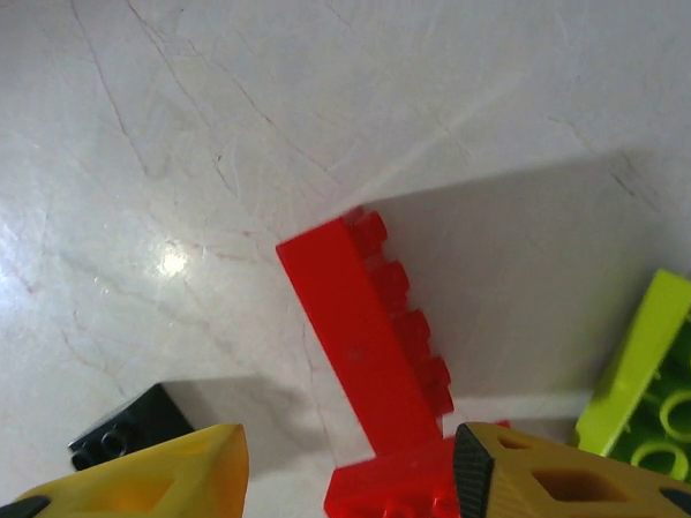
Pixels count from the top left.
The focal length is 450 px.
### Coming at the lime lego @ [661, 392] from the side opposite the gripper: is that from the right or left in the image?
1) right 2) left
1

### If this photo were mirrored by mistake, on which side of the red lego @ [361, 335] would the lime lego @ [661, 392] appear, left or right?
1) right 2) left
2

